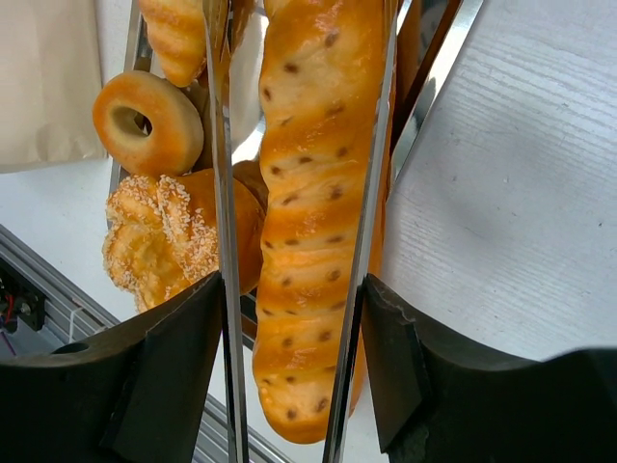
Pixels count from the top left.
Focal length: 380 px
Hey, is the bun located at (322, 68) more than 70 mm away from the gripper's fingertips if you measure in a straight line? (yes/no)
Yes.
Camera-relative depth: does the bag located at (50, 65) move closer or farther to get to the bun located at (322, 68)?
closer
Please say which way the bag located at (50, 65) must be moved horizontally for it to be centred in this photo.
right
